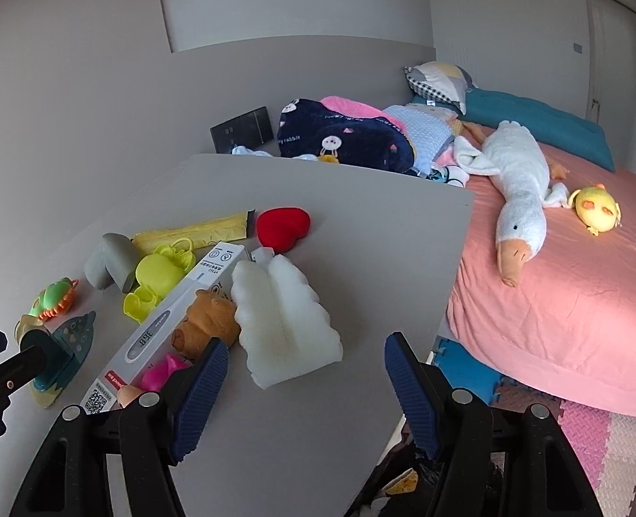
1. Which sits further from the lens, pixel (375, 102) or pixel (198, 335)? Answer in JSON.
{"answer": "pixel (375, 102)"}
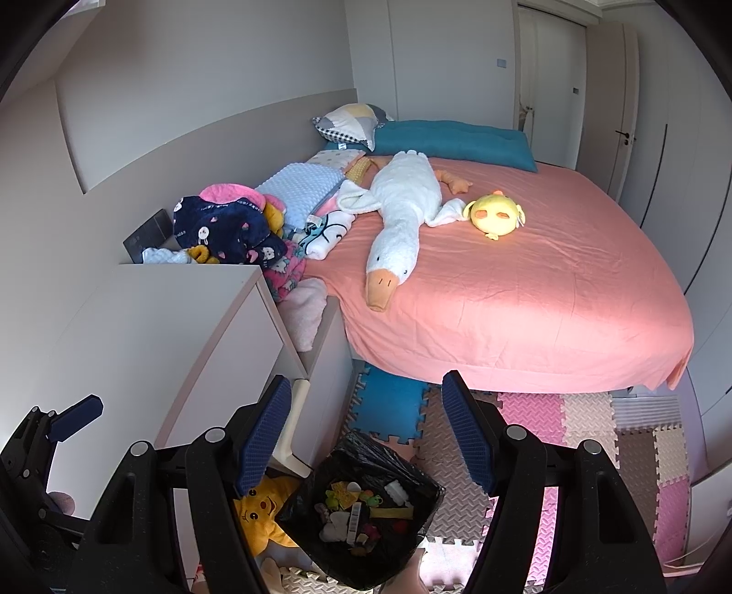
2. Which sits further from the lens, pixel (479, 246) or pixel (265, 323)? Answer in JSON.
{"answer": "pixel (479, 246)"}
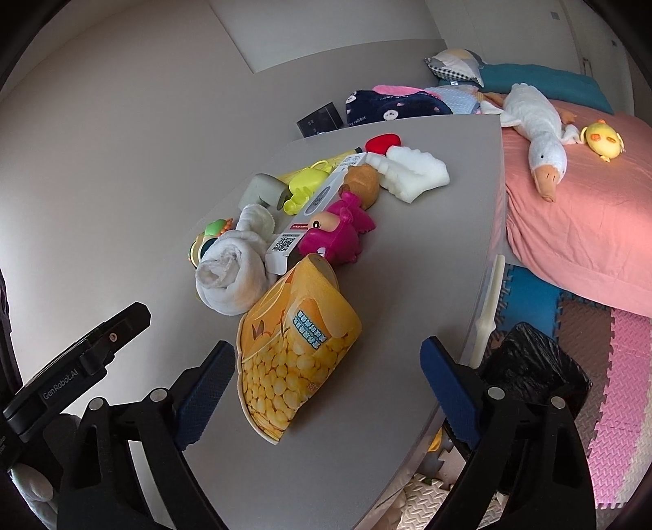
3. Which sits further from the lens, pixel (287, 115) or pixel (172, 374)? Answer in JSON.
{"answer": "pixel (287, 115)"}
